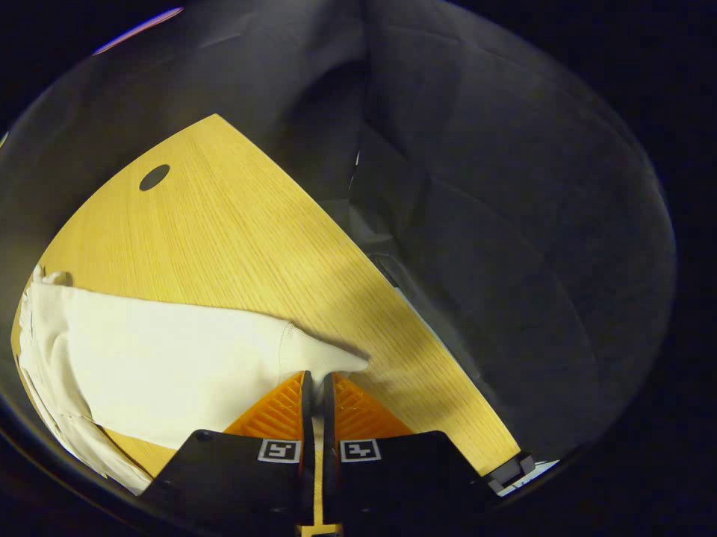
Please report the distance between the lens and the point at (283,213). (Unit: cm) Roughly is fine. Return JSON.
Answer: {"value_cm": 21}
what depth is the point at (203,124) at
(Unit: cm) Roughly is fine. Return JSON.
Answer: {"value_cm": 32}
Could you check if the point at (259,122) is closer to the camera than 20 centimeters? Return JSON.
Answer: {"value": false}
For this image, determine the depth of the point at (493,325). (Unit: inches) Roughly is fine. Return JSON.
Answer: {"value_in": 22}
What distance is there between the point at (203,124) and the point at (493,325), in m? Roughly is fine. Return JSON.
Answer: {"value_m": 0.86}
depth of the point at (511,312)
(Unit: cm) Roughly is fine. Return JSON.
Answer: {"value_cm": 48}
